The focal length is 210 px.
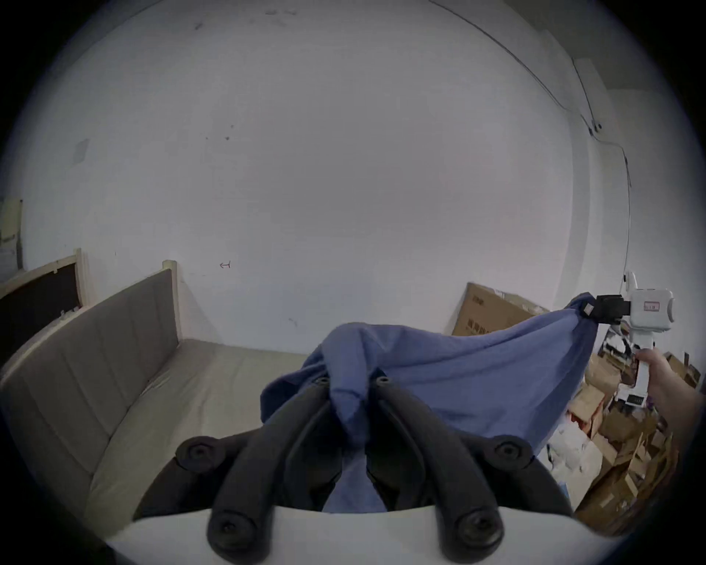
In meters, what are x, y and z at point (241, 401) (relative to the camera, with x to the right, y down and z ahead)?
(-0.394, 0.413, 0.590)

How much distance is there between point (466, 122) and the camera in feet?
2.662

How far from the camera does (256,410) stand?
1.889 feet

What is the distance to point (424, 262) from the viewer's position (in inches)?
38.98

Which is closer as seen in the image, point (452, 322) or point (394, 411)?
point (394, 411)

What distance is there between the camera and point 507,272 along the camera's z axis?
3.785 feet

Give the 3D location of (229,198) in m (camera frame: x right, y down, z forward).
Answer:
(-0.506, -0.346, 0.713)

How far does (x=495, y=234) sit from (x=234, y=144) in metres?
1.421

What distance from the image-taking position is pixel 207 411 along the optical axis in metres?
0.494

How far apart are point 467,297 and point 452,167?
2.388 ft

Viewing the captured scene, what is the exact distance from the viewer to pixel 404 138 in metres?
0.792

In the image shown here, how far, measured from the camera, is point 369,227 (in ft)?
2.897

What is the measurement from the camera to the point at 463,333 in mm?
1081

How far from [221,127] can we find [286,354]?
3.538 ft

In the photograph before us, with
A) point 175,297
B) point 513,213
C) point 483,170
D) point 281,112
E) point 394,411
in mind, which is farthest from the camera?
point 513,213

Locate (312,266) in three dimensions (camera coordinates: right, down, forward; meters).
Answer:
(-0.174, -0.072, 0.875)

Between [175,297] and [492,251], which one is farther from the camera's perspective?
[492,251]

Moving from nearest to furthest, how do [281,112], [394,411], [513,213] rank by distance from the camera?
[394,411], [281,112], [513,213]

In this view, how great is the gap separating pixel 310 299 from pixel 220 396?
21.74 inches

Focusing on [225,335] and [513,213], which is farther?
[513,213]

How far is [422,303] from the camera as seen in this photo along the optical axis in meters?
1.056

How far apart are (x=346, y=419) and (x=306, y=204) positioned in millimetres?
831

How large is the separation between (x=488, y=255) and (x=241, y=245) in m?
1.306
